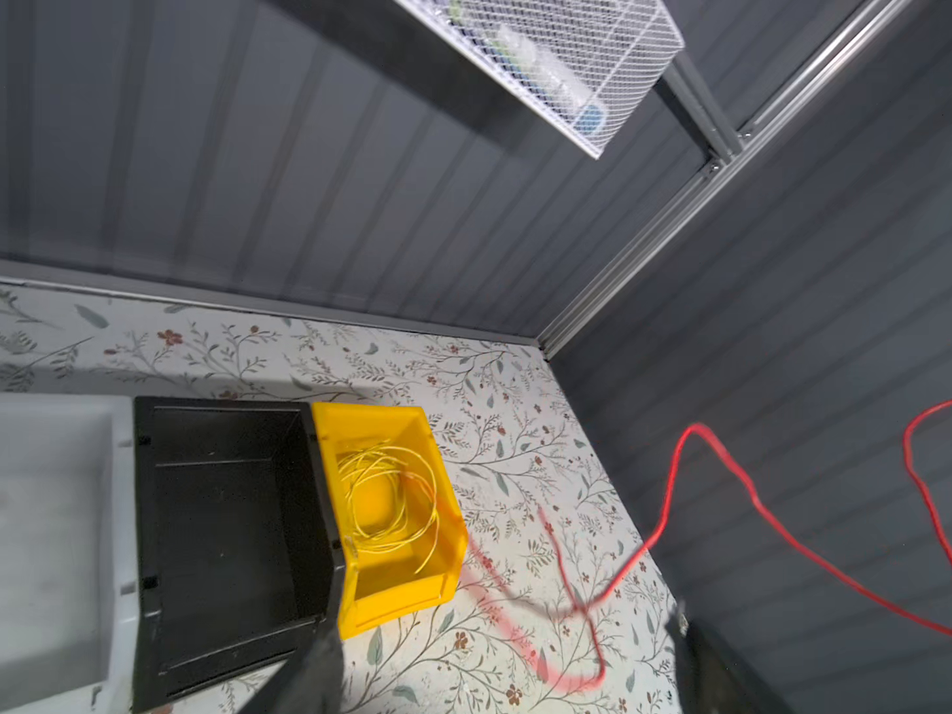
If the black bin seen at (x=242, y=557) were shoved to the left across the picture, would it head toward the middle or the edge?
A. the edge B. the middle
A
Would someone who claims the white bin seen at (x=10, y=598) lies left of the image centre be mistaken?
A. yes B. no
B
